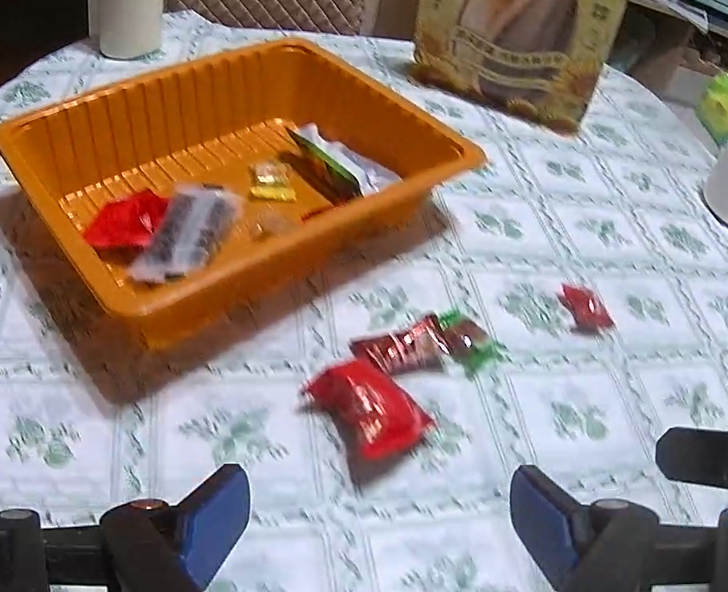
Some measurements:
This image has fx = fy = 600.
A straight line from the large sunflower-seed bag near x=527, y=6 to the surface at x=555, y=508 would be 0.509 m long.
From the big red packet near x=374, y=413 to the dark red bar near x=402, y=346 it is 0.059 m.
In camera coordinates, the dark red bar near x=402, y=346 has a depth of 0.331 m.
From the viewpoint of this photo, the surface at x=392, y=57 is 0.631 m away.
The camera depth at the surface at x=563, y=521 is 0.102 m.
In this image, the depth of the small red candy near x=587, y=308 is roughly 0.384 m.
The z-distance from the camera to the surface at x=368, y=294 is 0.374 m.
In the comparison between the green candy near x=475, y=340 and the orange tray near x=141, y=304, the closer to the camera is the orange tray.
